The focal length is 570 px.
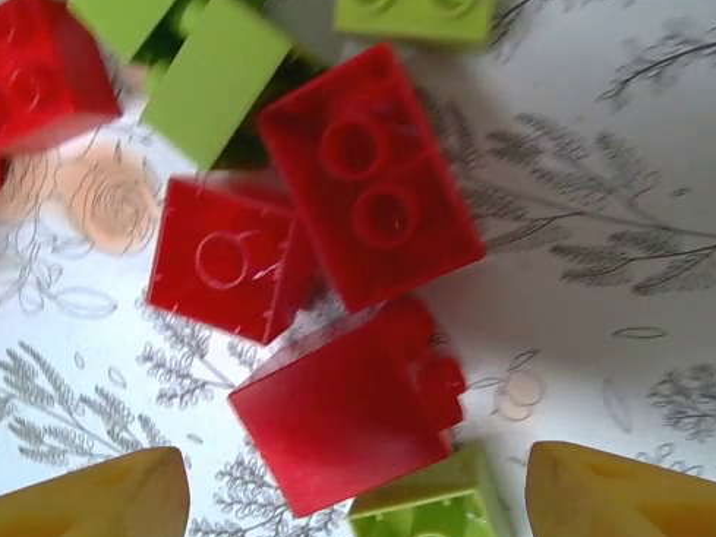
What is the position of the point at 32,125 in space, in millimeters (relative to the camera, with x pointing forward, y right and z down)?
(137, -80, -35)

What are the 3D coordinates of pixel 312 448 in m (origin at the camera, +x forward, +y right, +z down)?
(0.122, -0.010, 0.038)

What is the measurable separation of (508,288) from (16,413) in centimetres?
15.5

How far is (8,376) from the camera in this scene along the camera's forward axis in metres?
0.176

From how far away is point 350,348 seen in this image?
0.116m

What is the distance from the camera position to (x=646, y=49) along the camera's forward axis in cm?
12.2

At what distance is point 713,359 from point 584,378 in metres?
0.028

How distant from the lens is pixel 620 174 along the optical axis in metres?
0.128

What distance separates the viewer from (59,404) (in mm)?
174

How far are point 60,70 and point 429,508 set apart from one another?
138 mm

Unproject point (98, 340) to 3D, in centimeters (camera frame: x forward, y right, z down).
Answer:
(16.6, -7.6, 2.1)

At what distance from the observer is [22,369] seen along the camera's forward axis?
17.5 cm

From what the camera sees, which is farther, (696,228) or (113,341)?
(113,341)

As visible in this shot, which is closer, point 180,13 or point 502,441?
point 180,13

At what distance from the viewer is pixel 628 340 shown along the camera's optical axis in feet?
0.440

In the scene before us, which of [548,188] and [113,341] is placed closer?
[548,188]

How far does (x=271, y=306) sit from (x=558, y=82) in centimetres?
8.2

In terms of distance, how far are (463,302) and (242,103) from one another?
7.0 cm

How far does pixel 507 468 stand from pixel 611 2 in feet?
0.369

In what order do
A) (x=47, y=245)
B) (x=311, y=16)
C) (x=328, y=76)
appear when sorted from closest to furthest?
(x=328, y=76)
(x=311, y=16)
(x=47, y=245)

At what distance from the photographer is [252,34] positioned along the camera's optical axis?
10.9cm

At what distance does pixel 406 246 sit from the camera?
12.2 cm

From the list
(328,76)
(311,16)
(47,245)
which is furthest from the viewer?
(47,245)
